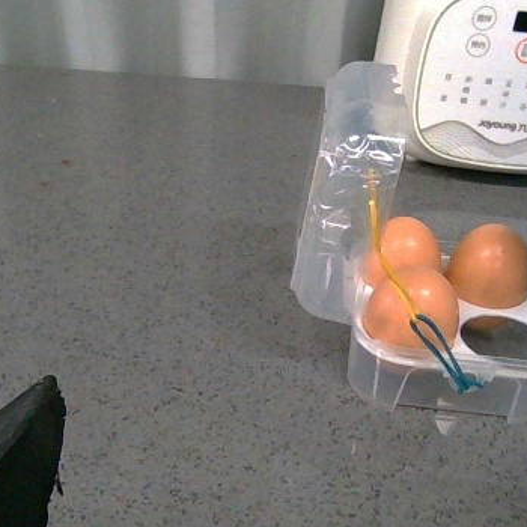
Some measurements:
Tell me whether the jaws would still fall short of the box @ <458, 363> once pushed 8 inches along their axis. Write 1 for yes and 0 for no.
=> 0
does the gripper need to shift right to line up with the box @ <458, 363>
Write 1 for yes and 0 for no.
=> 1
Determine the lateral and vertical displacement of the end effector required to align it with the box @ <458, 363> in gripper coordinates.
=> right 3.3 inches, then down 3.9 inches
